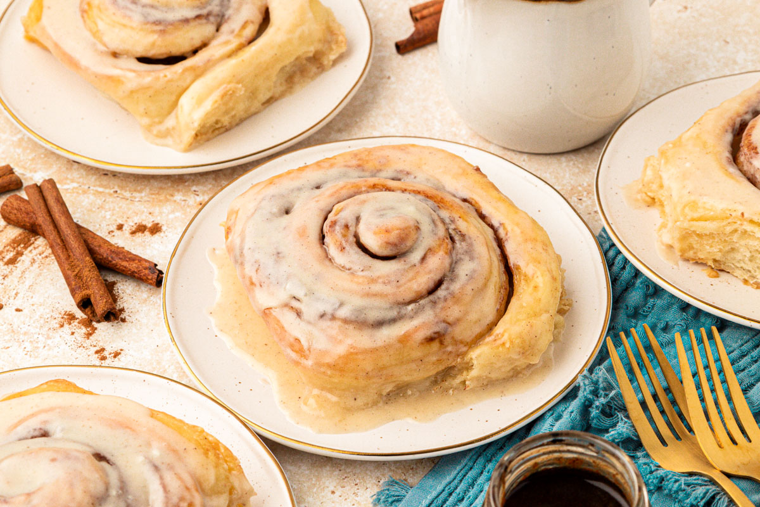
The width of the frosted cinnamon roll at pixel (396,270) is 13 cm.
Between the cinnamon stick at pixel (71,252) and the gold-rimmed plate at pixel (391,435), the lens is nearest to the gold-rimmed plate.
The estimated width of the gold-rimmed plate at pixel (391,435) is 16 cm.
The distance of the frosted cinnamon roll at pixel (396,270) from the cinnamon stick at pixel (71,252) is about 15 cm.
Going straight from the fork tine at pixel (694,400) to the gold-rimmed plate at pixel (391,435) covers 11 cm.
